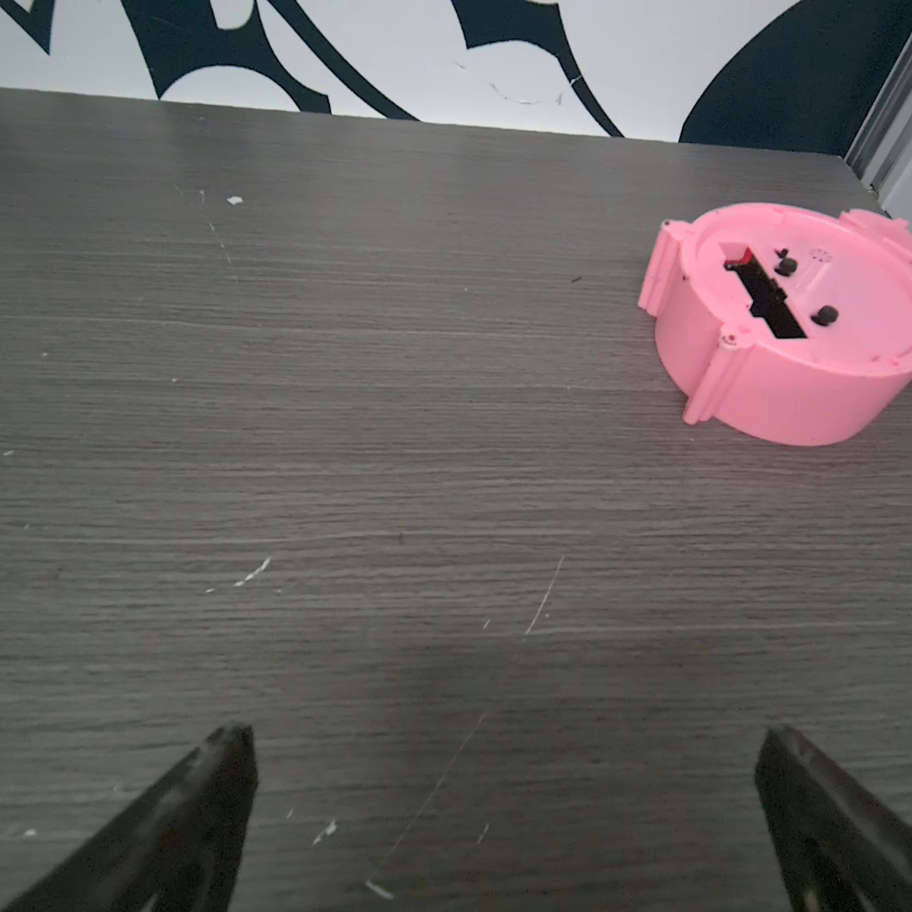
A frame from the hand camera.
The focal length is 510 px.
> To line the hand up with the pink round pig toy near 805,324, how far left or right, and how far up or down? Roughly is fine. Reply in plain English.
To face the pink round pig toy near 805,324 head-on, the hand should translate 4 inches right and 2 inches up.
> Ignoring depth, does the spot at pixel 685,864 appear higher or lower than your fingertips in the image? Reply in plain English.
In the image, the spot at pixel 685,864 appears lower than the fingertips.
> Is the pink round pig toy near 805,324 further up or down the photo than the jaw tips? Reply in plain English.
In the photo, the pink round pig toy near 805,324 appears further up.
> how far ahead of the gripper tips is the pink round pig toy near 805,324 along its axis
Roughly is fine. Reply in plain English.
Only counting the approach direction, the pink round pig toy near 805,324 is forward of the fingertip plane by 5 inches.
